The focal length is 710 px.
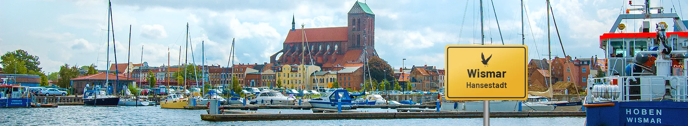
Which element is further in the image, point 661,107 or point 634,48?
point 634,48

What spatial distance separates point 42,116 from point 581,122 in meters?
35.6

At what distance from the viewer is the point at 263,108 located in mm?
63188

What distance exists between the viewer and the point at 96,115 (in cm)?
5322

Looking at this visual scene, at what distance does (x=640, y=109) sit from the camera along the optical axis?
16.3 m

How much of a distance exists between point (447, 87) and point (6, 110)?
57606mm

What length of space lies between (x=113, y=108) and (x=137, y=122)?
21.6m

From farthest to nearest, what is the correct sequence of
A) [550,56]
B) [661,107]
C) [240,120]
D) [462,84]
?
[550,56]
[240,120]
[661,107]
[462,84]

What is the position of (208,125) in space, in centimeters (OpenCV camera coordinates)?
(-697, 322, 3628)

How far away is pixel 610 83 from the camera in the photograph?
18547 mm

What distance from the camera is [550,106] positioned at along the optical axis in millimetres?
47219

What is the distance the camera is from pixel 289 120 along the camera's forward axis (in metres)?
38.5

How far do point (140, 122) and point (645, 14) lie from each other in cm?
3115

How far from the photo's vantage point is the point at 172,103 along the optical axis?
63844mm

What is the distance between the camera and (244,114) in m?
36.6

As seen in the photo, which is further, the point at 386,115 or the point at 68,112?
the point at 68,112

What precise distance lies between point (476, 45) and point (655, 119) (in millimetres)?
11741

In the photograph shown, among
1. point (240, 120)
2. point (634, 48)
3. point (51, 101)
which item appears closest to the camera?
point (634, 48)

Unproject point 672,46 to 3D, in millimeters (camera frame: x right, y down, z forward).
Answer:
(9446, -463, 20297)

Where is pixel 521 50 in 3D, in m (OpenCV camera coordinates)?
(1.52, -0.10, 6.07)

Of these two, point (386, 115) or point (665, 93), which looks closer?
point (665, 93)

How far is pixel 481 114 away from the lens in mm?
41656

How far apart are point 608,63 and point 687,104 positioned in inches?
177
